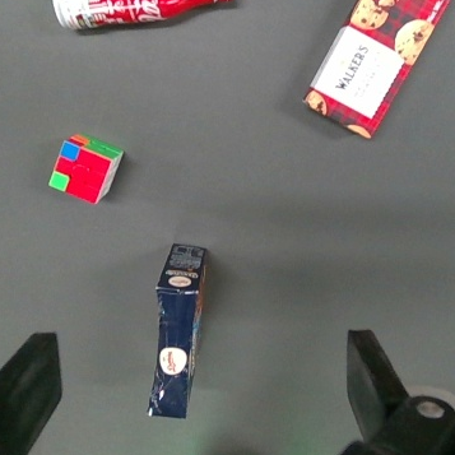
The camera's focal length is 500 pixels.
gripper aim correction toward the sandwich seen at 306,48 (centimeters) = Not in the image
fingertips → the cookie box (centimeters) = 30.0
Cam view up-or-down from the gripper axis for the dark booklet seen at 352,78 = Not in frame
